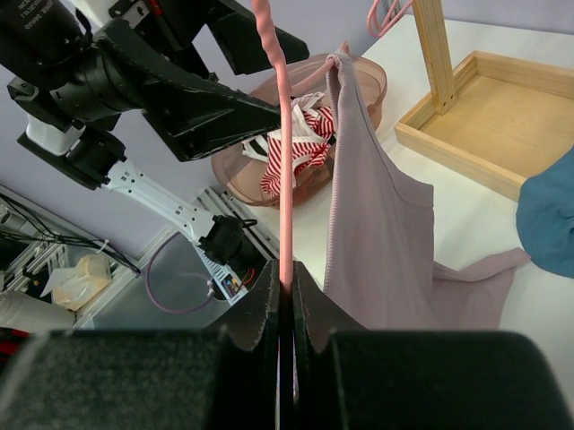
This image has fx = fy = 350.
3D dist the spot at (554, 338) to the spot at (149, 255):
88.7 cm
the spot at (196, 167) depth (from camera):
94.3 cm
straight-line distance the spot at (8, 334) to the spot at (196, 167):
61.7 cm
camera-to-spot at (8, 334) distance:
85.3 cm
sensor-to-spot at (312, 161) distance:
67.8 cm
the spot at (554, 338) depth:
45.4 cm
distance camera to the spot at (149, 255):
95.4 cm
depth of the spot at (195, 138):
26.2 cm
